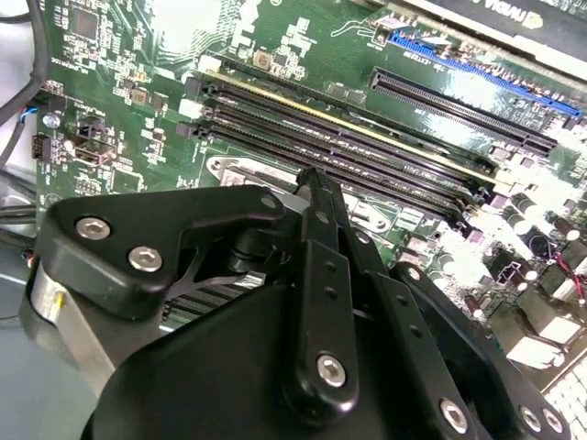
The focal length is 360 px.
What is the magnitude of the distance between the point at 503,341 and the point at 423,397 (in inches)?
6.78

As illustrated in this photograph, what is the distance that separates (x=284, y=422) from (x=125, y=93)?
0.173 meters

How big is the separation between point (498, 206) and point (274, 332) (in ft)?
0.464

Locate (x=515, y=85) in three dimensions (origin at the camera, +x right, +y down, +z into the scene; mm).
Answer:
(96, -56, 154)

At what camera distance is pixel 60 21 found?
16.6 cm

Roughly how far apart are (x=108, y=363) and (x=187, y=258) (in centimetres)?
3.7

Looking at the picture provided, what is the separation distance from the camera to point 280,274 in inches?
4.17

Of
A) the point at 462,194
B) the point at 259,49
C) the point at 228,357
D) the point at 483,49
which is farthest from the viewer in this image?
the point at 462,194

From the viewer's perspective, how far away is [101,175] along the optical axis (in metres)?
0.201

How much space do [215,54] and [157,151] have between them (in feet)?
0.196

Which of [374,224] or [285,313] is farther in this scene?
[374,224]

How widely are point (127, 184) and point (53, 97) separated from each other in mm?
55

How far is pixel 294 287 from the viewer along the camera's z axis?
0.293 feet

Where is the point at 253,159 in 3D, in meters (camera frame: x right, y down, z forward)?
(-0.020, -0.030, 0.189)

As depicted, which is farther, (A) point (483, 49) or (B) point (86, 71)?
(B) point (86, 71)

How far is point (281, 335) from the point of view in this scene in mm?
77

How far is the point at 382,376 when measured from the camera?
0.078 m

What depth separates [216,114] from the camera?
17.5 centimetres

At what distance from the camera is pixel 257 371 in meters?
0.067

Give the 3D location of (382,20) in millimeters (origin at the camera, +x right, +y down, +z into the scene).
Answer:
(30, -66, 121)

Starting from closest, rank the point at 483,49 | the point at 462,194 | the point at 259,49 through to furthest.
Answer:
the point at 483,49 → the point at 259,49 → the point at 462,194

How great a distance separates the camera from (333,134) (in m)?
0.176

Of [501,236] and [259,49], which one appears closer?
[259,49]
